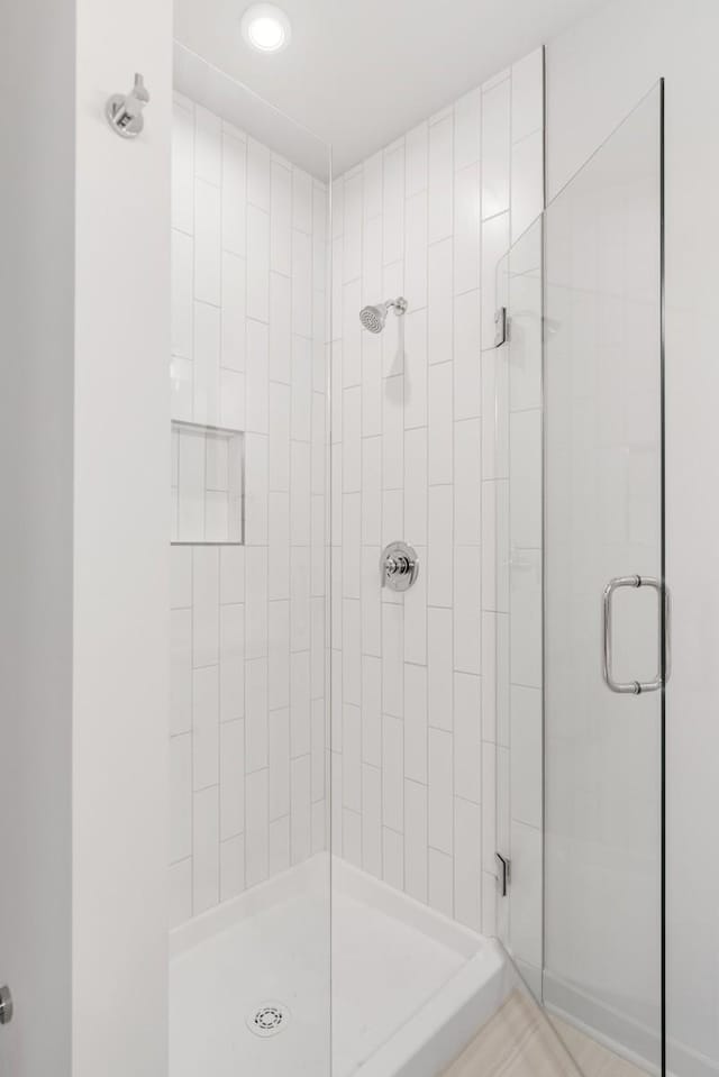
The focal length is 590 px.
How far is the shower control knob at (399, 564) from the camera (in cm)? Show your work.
Edges: (399, 542), (399, 592)
Physical span ≈ 16.0 cm
Apparent span = 592 - 542 = 50 px
Depth = focal length * physical span / apparent span = 590 * 16.0 / 50 = 188.8 cm
